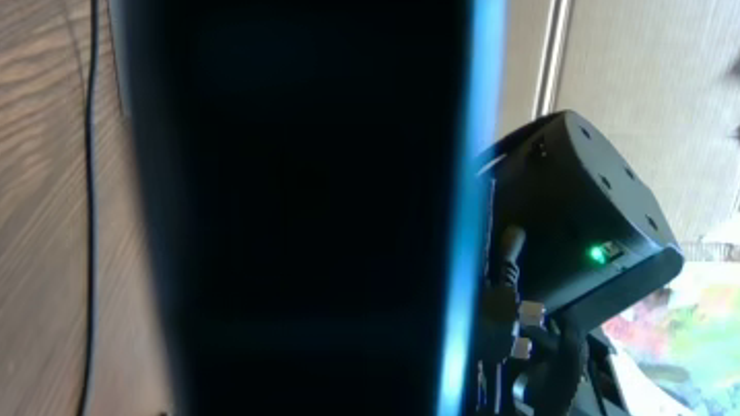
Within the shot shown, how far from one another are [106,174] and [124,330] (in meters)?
0.12

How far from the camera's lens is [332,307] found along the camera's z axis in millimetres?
57

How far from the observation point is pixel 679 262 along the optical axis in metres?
0.25

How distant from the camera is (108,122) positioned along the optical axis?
1.440 feet

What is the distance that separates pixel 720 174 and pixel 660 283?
84.5 cm

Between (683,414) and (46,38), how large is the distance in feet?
1.25

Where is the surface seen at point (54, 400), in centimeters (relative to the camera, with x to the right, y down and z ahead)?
(-17.5, 10.7, 35.6)

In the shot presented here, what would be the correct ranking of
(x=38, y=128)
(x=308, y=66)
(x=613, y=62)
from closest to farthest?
1. (x=308, y=66)
2. (x=38, y=128)
3. (x=613, y=62)

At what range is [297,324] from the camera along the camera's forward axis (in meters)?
0.06

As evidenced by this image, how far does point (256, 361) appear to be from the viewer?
58 mm

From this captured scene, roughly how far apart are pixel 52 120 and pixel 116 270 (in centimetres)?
14.1

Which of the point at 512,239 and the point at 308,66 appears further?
the point at 512,239

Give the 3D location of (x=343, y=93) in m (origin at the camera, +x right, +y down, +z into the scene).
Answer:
(-0.002, -0.009, 0.051)

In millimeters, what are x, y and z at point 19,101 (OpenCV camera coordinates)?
(-170, -51, 316)

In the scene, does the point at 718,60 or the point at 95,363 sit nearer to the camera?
the point at 95,363

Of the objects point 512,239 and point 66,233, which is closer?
point 512,239

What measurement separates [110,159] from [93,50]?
0.255 ft

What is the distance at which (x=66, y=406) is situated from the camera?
0.38 metres

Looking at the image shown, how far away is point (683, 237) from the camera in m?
1.04

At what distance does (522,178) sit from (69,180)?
269mm

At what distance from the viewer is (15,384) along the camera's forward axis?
312 mm

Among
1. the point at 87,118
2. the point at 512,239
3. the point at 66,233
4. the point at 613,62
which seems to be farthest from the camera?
the point at 613,62

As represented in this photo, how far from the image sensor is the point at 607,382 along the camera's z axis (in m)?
0.29
